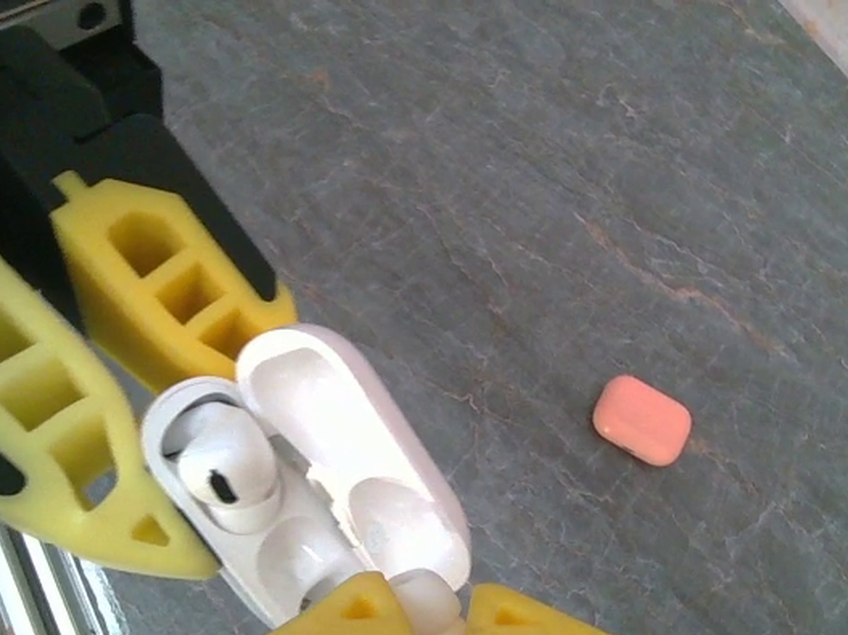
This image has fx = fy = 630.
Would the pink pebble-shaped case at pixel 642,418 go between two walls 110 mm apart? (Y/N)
Y
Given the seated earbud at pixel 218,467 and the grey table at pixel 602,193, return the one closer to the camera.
the seated earbud
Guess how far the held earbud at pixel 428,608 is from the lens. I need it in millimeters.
84 mm
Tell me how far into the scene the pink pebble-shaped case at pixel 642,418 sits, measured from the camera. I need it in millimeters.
392 mm
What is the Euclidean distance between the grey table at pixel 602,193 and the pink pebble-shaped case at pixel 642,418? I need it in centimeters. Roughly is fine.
18 cm
